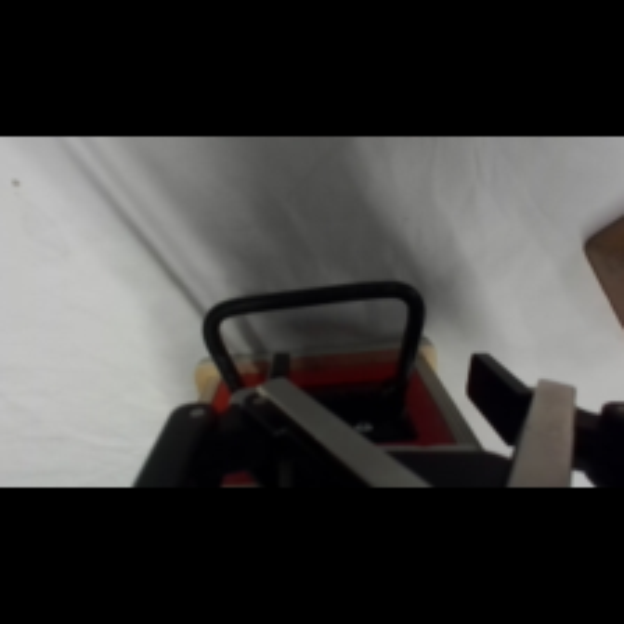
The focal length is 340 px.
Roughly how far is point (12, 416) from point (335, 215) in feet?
0.845

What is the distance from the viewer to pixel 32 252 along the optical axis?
19.2cm

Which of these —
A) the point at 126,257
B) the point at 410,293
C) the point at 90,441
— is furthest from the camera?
the point at 90,441

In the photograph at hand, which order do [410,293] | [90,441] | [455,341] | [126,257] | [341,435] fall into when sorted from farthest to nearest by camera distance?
[90,441]
[455,341]
[126,257]
[410,293]
[341,435]

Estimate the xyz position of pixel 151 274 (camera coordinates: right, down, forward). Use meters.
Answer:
(-0.095, -0.025, 0.198)

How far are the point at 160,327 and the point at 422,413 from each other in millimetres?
161

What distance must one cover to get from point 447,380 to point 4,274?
28.1 cm

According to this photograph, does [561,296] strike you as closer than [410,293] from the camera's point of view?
No

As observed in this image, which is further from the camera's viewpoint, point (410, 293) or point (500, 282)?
point (500, 282)

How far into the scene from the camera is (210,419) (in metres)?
0.099

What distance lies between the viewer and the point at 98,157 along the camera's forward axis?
174mm

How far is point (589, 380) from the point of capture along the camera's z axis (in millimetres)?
229

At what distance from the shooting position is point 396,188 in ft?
0.598

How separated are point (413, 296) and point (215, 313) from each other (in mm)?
89

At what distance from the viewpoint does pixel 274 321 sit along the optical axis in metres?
0.209

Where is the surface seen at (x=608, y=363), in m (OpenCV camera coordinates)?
(0.197, 0.032, 0.225)

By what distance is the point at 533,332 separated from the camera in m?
0.216

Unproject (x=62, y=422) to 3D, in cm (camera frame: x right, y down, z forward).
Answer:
(-17.5, 7.4, 23.5)

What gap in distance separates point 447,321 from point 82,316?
22.6cm

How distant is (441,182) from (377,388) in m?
0.116

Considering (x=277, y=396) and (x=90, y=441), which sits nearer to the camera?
(x=277, y=396)

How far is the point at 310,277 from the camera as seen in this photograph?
0.200 meters

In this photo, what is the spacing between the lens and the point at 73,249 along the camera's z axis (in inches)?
7.54
